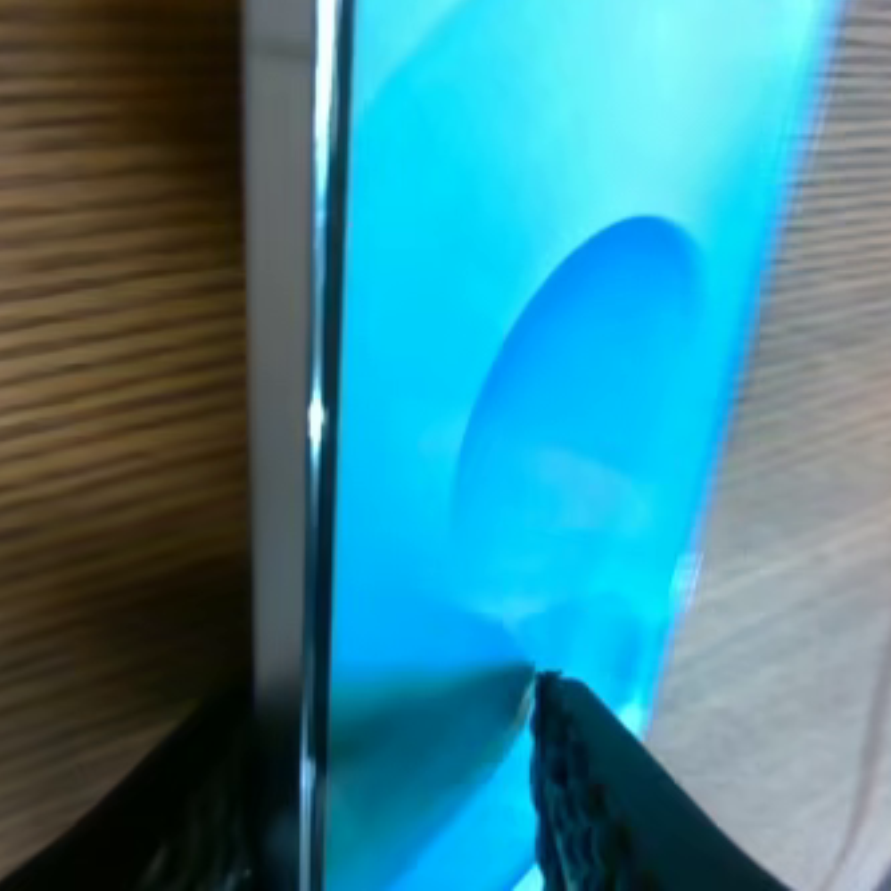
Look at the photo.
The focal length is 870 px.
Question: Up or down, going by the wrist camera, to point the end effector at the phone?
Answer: up

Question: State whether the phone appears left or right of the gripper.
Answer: right

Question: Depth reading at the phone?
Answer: approximately 70mm

